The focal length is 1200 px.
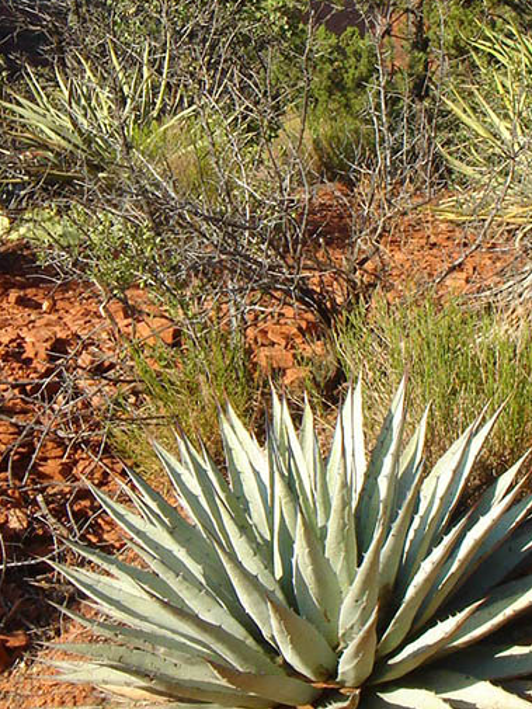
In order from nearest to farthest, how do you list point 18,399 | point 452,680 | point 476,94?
point 452,680
point 18,399
point 476,94

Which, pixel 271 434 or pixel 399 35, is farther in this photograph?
pixel 399 35

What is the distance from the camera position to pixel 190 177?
268 inches

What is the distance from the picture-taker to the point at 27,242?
7.09 metres

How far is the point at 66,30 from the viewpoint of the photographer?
6660 millimetres

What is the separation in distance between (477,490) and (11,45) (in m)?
21.8

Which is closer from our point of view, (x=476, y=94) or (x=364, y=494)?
(x=364, y=494)

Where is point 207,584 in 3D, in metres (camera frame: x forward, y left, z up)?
(3.06, 0.15, -0.57)

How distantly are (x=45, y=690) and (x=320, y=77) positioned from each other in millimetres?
6773

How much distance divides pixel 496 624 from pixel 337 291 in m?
3.06

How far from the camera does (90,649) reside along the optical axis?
2999 mm

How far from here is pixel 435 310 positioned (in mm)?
4980

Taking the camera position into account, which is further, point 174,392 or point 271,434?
point 174,392

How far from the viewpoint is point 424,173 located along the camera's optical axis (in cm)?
662

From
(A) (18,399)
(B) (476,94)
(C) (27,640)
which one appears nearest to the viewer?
(C) (27,640)

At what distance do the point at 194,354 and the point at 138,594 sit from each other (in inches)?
66.2

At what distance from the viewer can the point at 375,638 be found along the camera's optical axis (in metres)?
2.79

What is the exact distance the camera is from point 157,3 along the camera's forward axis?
7050 millimetres

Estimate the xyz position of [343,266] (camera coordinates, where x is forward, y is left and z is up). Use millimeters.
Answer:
(5544, -359, 411)

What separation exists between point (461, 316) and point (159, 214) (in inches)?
55.9

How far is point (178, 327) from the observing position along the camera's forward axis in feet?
17.0

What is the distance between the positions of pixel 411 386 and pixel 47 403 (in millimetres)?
1505

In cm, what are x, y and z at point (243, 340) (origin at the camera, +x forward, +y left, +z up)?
(493, 9, 6)
